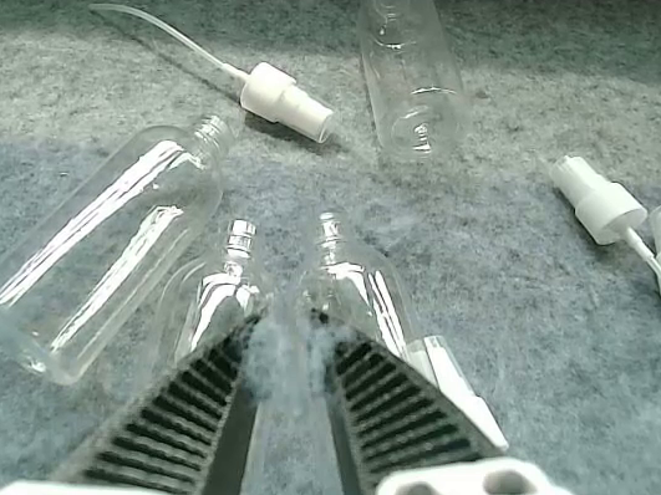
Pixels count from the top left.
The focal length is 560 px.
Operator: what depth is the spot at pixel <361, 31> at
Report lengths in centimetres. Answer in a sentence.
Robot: In this image, the depth of the spot at pixel <361, 31> is roughly 31.4 centimetres.
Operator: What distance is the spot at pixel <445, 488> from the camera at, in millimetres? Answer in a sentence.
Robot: Along the camera's viewing axis, the spot at pixel <445, 488> is 75 millimetres out.
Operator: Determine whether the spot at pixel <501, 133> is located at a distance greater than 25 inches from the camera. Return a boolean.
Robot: False
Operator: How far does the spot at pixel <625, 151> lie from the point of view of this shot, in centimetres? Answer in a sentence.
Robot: The distance between the lens and the spot at pixel <625, 151> is 29.8 centimetres.
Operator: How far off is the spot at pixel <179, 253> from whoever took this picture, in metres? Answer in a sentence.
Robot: Looking through the camera, the spot at pixel <179, 253> is about 0.207 metres away.
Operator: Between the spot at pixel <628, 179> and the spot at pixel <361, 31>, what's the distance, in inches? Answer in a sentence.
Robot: The distance separating the spot at pixel <628, 179> and the spot at pixel <361, 31> is roughly 6.3 inches.
